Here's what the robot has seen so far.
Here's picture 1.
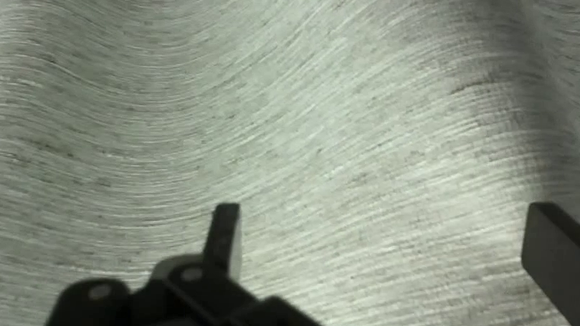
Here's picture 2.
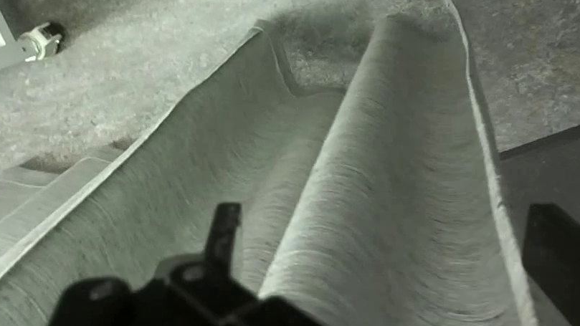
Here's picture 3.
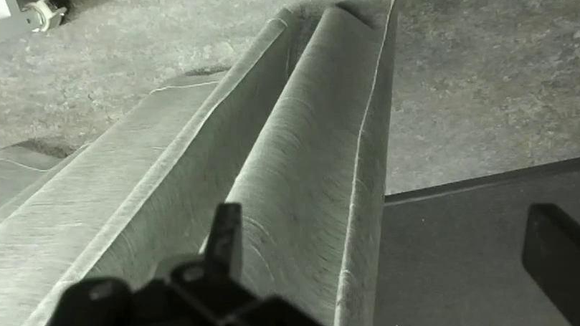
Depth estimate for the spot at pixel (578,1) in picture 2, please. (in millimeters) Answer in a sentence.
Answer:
Along the camera's viewing axis, the spot at pixel (578,1) in picture 2 is 1320 millimeters out.
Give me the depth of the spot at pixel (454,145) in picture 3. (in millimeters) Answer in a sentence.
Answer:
The distance between the lens and the spot at pixel (454,145) in picture 3 is 1555 millimeters.
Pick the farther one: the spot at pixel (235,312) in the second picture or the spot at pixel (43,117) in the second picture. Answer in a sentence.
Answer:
Between the spot at pixel (43,117) in the second picture and the spot at pixel (235,312) in the second picture, the one that lies farther from the camera is the spot at pixel (43,117) in the second picture.
